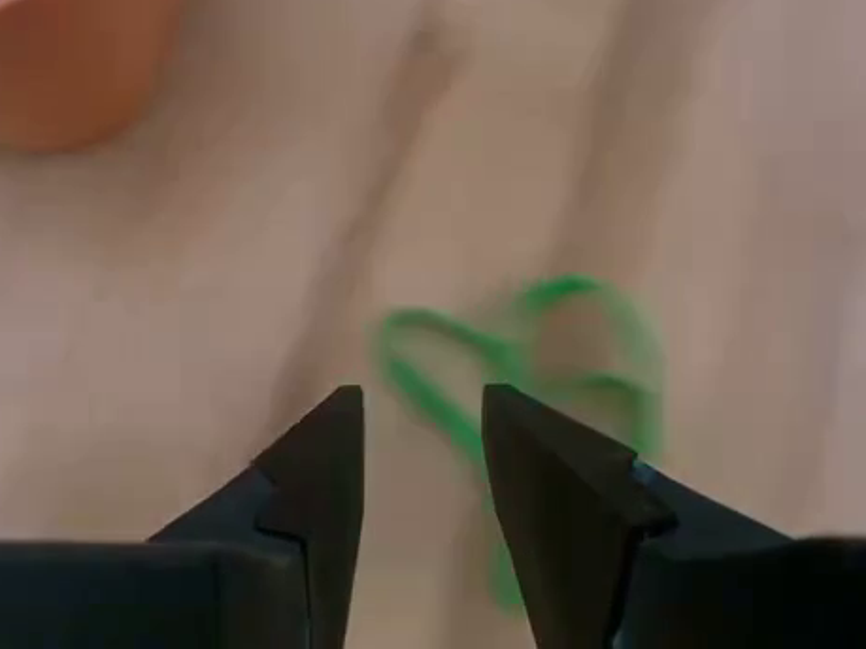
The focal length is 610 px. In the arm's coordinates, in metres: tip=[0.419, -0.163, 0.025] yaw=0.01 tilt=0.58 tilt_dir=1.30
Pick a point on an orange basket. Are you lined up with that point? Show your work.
Orange basket: at (17, 70)
Spot straight below the gripper: (392, 425)
Gap right in the picture: about -0.065 m
Gap up in the picture: about 0.051 m
Picture right, in the arm's axes = (cos(yaw), sin(yaw)) = (cos(0.01), sin(0.01)) = (1.000, 0.010)
Picture up, in the arm's axes = (-sin(yaw), cos(yaw)) = (-0.010, 1.000)
Move = gap right * picture right + gap up * picture up = -0.065 * (1.000, 0.010) + 0.051 * (-0.010, 1.000) = (-0.066, 0.050) m
New position = tip + move = (0.419, -0.163) + (-0.066, 0.050) = (0.353, -0.113) m
Distance to move = sqrt((-0.066)^2 + 0.050^2) = 0.083 m
Lined up (within 0.02 m)? 0.083 >= 0.02, so no
